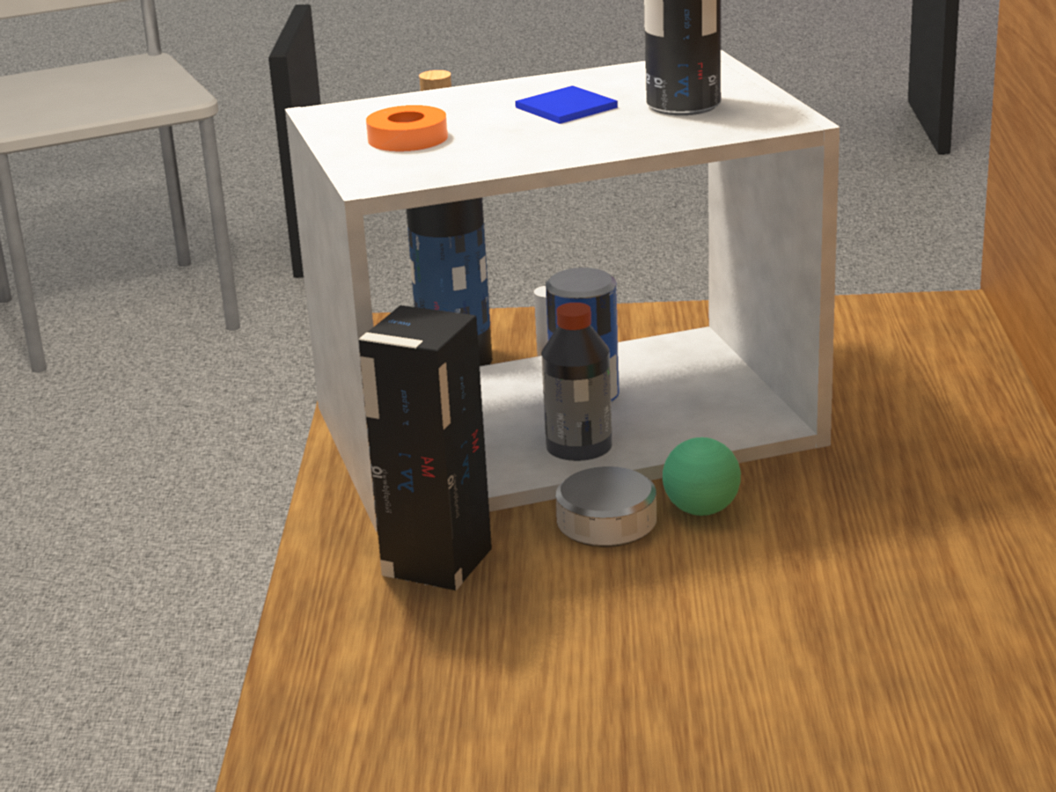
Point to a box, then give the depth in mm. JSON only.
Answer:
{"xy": [427, 444], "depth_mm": 1424}

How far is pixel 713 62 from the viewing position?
5.144 ft

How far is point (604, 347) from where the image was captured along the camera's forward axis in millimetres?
1612

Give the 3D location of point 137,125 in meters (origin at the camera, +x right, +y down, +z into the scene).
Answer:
(-0.712, -0.494, 3.329)

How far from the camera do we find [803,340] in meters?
1.649

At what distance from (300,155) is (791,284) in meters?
0.456

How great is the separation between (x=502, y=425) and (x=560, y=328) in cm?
14.3

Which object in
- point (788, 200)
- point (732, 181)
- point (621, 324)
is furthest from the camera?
point (621, 324)

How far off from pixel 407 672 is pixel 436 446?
0.176m

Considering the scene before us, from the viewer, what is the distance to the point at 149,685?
8.236 ft

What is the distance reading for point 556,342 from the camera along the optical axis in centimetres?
160.3

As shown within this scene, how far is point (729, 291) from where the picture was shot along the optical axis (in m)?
1.809

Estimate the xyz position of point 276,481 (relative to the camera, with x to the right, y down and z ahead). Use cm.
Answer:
(-41.5, 14.2, 301.6)

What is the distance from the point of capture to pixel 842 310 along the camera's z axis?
1.936 meters

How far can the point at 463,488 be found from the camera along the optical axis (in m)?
1.461

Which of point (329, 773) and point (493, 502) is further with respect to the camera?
point (493, 502)

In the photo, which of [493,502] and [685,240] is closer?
[493,502]

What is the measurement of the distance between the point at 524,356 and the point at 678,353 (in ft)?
0.528
